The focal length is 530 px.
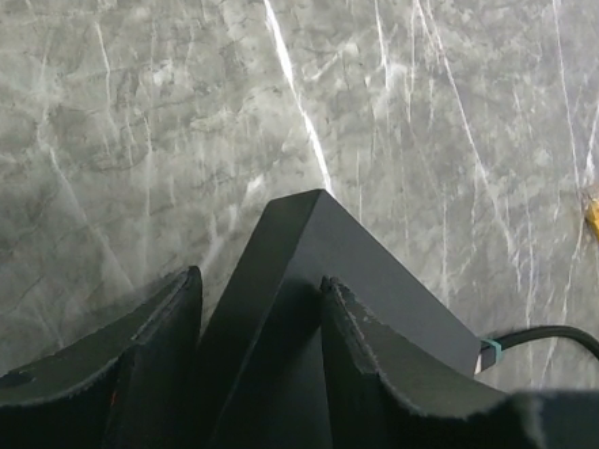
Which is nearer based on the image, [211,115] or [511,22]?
[211,115]

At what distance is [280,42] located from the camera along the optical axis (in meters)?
0.189

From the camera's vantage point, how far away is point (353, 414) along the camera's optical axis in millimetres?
84

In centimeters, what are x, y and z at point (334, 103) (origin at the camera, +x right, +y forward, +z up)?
(1.3, 20.4, 4.6)

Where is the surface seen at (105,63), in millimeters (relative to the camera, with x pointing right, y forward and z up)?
(-53, 143, 44)

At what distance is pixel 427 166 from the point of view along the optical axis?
0.793 feet

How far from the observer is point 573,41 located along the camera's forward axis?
15.17 inches

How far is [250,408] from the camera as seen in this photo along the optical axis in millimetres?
131

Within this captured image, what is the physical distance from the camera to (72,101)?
13.6cm

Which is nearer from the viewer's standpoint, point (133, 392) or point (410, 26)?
point (133, 392)

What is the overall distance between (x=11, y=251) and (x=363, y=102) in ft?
0.472

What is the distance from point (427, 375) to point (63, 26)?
0.406ft

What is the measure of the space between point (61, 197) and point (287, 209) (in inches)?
2.56

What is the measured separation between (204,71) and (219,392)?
3.80 inches

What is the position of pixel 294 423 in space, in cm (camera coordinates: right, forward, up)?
(-0.2, 14.0, -5.3)

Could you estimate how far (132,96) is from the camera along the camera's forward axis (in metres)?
0.147

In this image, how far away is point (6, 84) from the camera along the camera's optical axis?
0.125 metres

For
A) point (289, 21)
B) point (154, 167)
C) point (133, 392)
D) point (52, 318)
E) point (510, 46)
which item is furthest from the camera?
point (510, 46)

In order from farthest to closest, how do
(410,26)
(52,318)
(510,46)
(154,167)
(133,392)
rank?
(510,46), (410,26), (154,167), (52,318), (133,392)

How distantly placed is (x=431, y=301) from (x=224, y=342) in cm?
8.1

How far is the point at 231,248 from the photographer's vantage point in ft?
0.538

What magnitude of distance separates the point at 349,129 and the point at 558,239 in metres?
0.188
